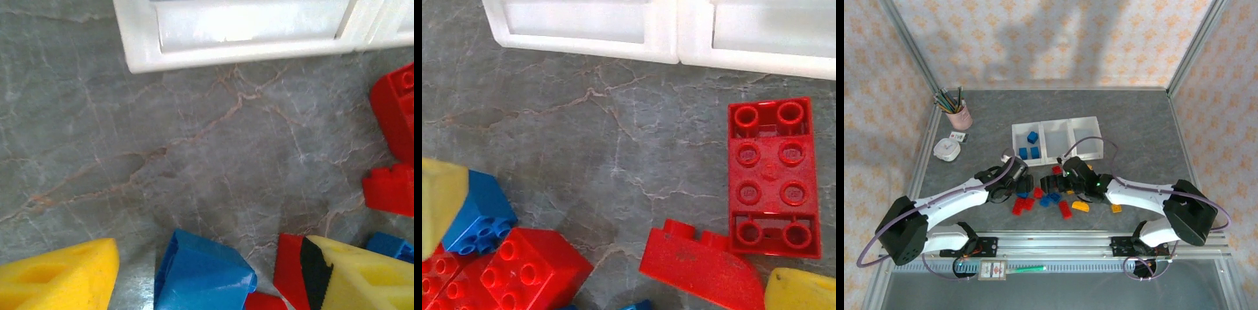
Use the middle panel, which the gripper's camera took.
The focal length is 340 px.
Give the horizontal offset in the image from the fingertips to the long red plastic brick at <773, 178>. I need it in mm. Answer in a sentence.
To be in line with the long red plastic brick at <773, 178>, the fingertips should slide 71 millimeters right.

What vertical correction in the tool frame aligns the tool tip with the long red plastic brick at <773, 178> in mm? Answer in a sentence.
The TCP, moving up or down in the tool frame to center on the long red plastic brick at <773, 178>, needs to go 6 millimeters up.

How far forward along the tool axis does the long red plastic brick at <773, 178> sit relative to the gripper's fingertips in mm? Answer in a sentence.
The approach-axis offset between the TCP and the long red plastic brick at <773, 178> is 48 millimeters.

